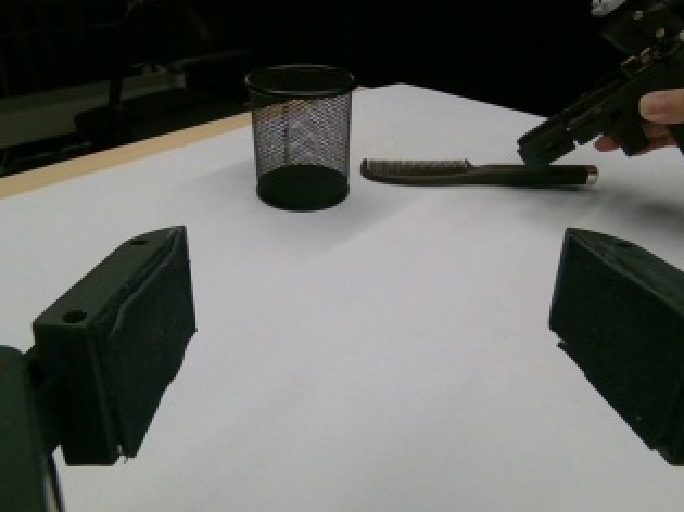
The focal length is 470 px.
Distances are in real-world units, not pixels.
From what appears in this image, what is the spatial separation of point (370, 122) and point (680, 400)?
545mm

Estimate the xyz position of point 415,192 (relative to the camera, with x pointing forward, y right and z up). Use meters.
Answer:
(0.433, 0.068, 0.059)

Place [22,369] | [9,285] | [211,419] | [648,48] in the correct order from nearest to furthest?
[22,369], [211,419], [9,285], [648,48]

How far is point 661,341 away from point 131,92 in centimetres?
174.7

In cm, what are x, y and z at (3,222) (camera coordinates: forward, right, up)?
(36.9, -26.8, 2.7)

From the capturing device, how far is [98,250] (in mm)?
342

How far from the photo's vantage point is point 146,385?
0.267ft

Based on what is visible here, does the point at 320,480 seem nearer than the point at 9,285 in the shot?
Yes

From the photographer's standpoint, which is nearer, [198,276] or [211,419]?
[211,419]

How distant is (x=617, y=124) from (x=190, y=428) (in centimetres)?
35.9

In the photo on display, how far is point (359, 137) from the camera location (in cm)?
54.3

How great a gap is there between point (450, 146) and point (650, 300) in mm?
475

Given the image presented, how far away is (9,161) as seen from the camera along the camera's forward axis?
1.653 metres

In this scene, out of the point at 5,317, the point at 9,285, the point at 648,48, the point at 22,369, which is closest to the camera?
the point at 22,369

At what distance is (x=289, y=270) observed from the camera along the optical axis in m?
0.329

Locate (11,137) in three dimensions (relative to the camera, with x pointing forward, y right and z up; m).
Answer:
(1.465, -1.038, 0.373)

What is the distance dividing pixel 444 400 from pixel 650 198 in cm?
33.3

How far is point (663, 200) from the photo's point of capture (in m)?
0.436

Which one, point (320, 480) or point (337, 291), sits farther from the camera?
point (337, 291)

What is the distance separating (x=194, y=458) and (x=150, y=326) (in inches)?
5.98

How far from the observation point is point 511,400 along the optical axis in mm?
242

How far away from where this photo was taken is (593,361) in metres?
0.094

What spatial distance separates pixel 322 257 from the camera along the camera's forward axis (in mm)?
344
